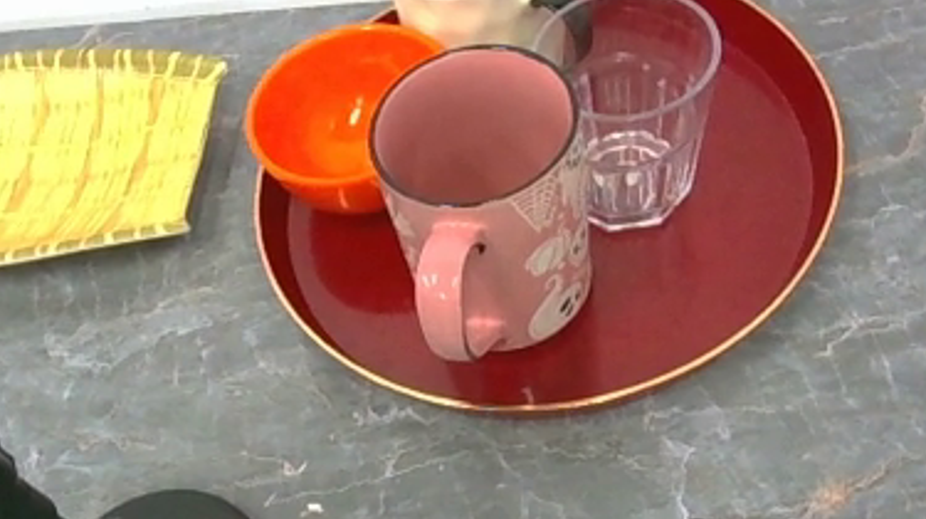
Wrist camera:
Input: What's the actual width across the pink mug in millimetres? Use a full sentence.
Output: The pink mug is roughly 82 millimeters across.
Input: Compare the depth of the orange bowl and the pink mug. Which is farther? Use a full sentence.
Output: Of the orange bowl and the pink mug, the more remote from the camera is the orange bowl.
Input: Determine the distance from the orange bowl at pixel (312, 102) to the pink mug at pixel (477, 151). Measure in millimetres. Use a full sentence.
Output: The segment joining the orange bowl at pixel (312, 102) and the pink mug at pixel (477, 151) has a length of 128 millimeters.
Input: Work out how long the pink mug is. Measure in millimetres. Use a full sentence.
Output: Measured end to end, the pink mug is approximately 135 millimeters.
